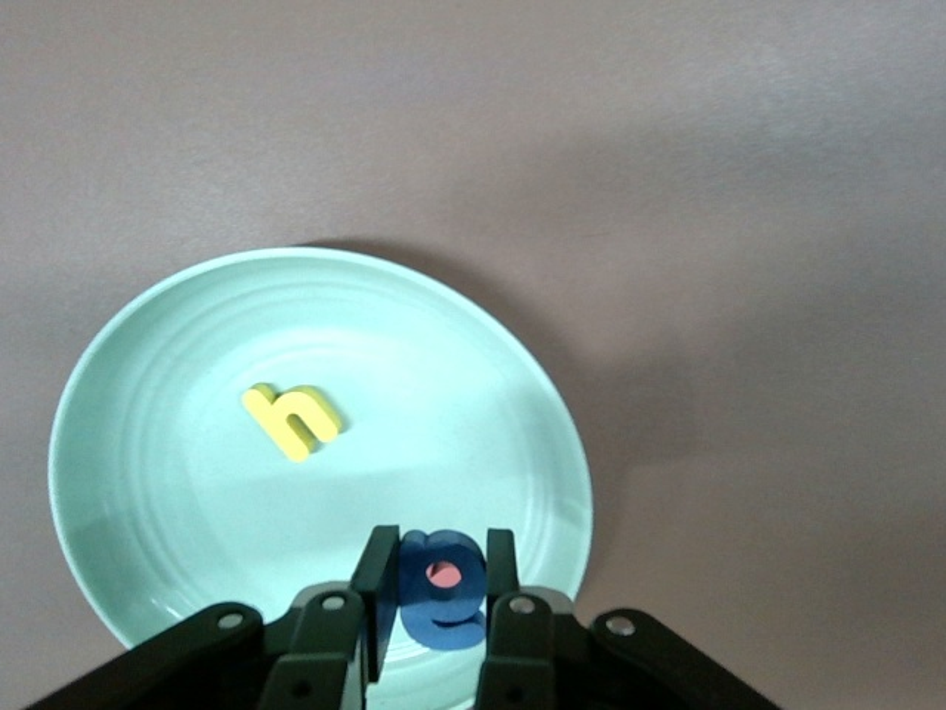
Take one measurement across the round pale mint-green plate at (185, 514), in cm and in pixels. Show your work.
Actual size ≈ 18.5 cm
Opposite edges: (50, 463), (563, 406)
Size in the image = sqrt((563 - 50)^2 + (463 - 406)^2) = 516 px
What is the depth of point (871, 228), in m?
0.203
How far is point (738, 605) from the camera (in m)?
0.246
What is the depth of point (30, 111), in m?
0.200
